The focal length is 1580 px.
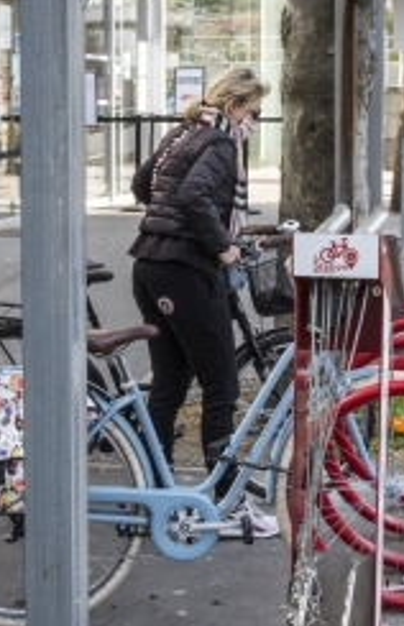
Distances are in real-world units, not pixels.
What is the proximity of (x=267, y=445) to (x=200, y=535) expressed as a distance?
413 millimetres

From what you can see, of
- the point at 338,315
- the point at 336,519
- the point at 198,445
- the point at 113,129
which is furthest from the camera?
the point at 113,129

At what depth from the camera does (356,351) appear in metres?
4.04

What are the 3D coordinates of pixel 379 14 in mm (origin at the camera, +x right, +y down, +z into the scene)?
(1007, -1694, 8869)

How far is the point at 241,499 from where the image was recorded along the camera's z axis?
5329mm

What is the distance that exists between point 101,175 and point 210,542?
15494 mm

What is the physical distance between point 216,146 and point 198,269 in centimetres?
47

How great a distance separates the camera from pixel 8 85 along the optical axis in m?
16.8

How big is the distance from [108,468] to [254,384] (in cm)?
320

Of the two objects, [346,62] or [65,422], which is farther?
[346,62]

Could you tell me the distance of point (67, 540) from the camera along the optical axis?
9.58 feet

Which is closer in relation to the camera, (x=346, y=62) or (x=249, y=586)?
(x=249, y=586)

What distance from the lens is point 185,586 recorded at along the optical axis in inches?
216

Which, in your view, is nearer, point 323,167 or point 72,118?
point 72,118

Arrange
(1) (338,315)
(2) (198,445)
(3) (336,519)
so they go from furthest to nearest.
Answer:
(2) (198,445) > (3) (336,519) > (1) (338,315)

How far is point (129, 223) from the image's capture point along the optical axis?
17935mm

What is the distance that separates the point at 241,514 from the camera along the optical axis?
5.27 meters

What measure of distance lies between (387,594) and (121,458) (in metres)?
0.95

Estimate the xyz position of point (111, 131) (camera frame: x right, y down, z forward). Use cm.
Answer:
(-117, -234, 2036)

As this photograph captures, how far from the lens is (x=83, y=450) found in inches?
117

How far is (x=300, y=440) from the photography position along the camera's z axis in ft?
12.5

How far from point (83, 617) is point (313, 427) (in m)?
1.06

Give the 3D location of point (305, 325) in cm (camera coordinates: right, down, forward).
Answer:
(25, 3, 389)
